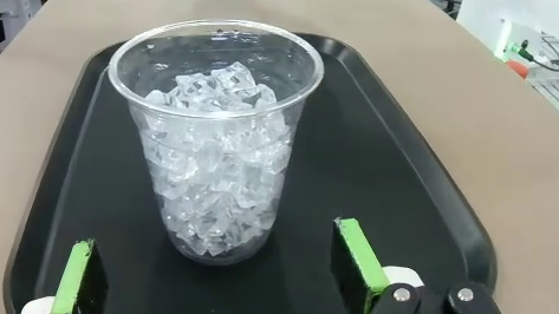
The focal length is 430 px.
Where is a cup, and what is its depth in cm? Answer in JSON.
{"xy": [215, 142], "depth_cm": 16.6}
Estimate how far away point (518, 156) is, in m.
0.290
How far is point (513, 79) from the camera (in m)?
0.396
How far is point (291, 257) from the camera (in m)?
0.225
